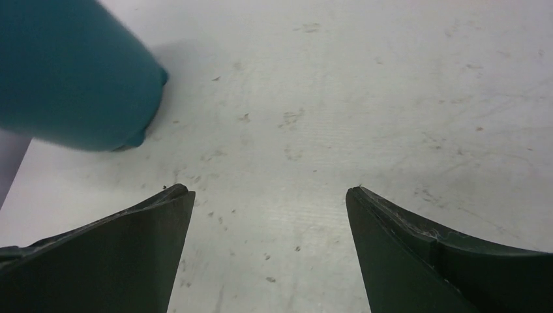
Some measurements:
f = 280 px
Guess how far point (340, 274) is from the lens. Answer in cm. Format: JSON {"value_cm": 28.2}
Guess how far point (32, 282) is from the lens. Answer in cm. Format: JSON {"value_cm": 5.1}
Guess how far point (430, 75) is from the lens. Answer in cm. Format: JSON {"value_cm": 31.2}
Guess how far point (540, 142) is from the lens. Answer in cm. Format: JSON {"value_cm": 25.3}
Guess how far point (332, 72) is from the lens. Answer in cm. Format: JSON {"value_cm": 36.2}
